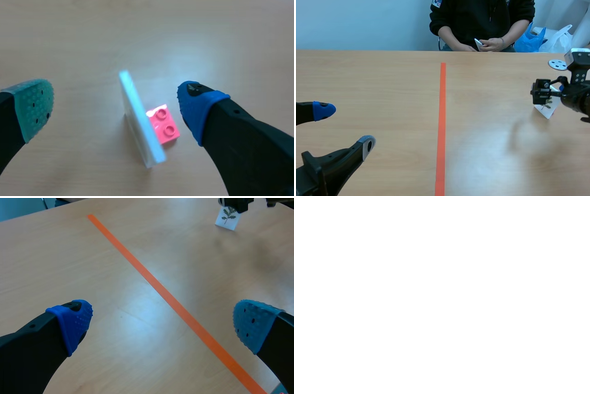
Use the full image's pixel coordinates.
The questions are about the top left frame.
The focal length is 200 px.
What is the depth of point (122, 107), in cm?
21.8
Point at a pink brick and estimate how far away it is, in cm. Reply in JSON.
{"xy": [165, 125], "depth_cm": 19.6}
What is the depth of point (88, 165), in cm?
19.3
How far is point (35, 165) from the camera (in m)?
0.193
